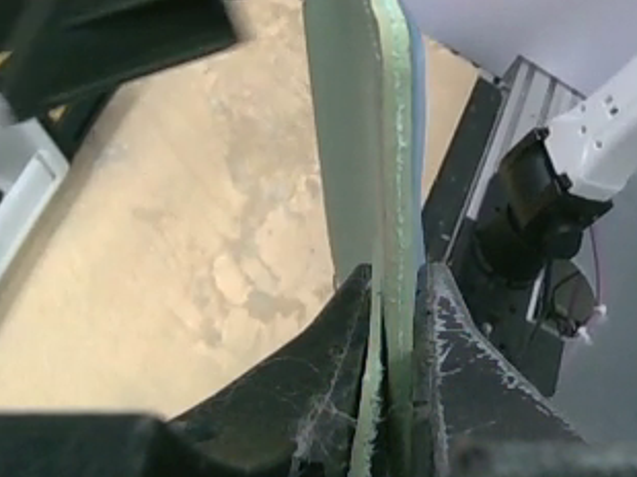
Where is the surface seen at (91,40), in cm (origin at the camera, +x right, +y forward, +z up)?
(-7.5, 27.4, 6.6)

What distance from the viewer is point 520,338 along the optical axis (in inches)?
26.88

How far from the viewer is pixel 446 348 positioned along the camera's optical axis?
0.10 m

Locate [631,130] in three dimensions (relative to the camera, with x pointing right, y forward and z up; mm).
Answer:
(223, 542, 76)

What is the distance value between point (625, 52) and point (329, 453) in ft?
2.87

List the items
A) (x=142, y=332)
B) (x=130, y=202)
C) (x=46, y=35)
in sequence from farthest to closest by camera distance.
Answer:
(x=130, y=202) > (x=142, y=332) > (x=46, y=35)

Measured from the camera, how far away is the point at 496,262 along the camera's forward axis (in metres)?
0.70

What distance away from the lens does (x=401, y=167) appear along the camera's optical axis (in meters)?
0.11

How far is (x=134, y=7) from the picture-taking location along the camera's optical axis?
0.899ft

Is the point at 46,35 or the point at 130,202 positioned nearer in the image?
the point at 46,35

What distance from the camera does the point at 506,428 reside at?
1.33 inches

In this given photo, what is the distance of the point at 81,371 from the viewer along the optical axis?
561 mm

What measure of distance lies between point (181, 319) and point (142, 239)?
70 millimetres

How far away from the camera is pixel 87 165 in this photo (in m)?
0.64

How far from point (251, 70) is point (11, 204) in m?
0.28

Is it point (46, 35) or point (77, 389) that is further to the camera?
point (77, 389)

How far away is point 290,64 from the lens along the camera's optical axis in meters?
0.78

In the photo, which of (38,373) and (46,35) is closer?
(46,35)

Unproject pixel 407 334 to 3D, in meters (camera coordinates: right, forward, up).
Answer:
(0.012, 0.110, -0.013)

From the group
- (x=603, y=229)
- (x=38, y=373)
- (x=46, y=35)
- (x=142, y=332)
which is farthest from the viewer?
(x=603, y=229)

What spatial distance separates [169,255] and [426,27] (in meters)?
0.46

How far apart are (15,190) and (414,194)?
1.625ft

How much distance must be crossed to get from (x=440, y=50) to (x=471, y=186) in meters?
0.19
